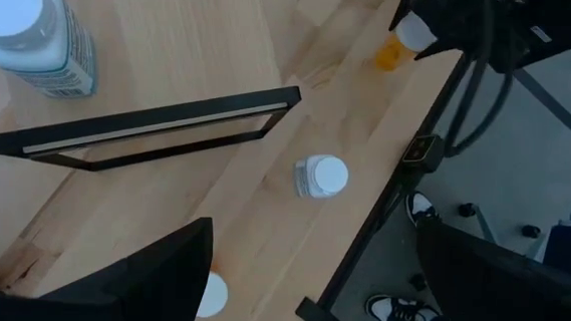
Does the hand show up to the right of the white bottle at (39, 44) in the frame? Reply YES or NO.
YES

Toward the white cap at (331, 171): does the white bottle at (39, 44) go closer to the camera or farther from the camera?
farther

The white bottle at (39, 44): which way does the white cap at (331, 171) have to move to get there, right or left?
left

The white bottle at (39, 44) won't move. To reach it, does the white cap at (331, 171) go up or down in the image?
up

